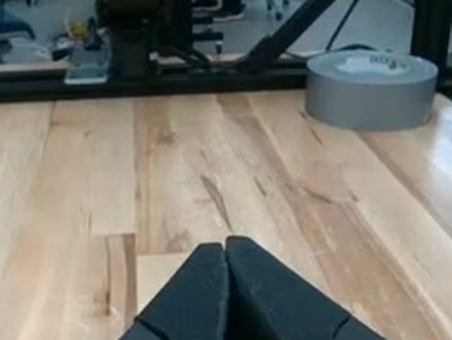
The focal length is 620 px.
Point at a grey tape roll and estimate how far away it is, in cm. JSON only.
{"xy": [370, 88], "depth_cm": 62.9}
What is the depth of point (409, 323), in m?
0.368
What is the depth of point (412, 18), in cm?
80.5
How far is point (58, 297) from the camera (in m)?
0.399
